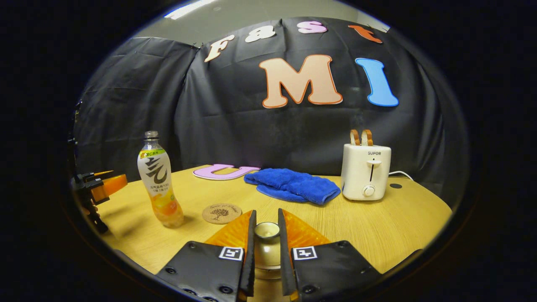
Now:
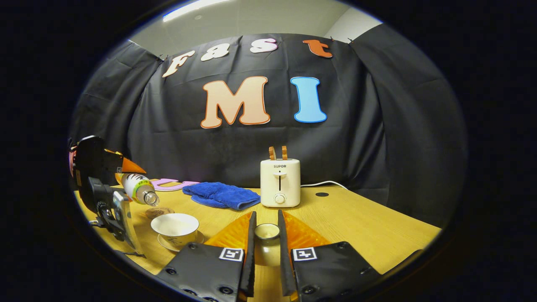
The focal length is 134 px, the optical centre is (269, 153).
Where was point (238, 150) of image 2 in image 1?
[309, 133]
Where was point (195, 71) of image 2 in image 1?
[243, 52]
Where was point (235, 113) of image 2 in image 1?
[302, 91]
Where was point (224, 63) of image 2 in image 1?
[275, 42]
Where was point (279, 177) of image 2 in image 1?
[372, 165]
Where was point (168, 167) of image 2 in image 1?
[221, 151]
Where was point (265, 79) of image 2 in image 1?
[328, 57]
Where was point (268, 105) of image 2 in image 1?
[338, 84]
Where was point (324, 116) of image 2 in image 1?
[396, 101]
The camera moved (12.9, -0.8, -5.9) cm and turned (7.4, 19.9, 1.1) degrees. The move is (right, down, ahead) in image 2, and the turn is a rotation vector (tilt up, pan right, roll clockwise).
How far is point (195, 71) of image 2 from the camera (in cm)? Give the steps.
In image 1: (243, 52)
Lens distortion: too large to triangulate
Depth by eye ≈ 69.1 cm
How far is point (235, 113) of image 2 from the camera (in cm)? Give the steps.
In image 1: (302, 91)
Lens distortion: too large to triangulate
Depth by eye ≈ 68.1 cm
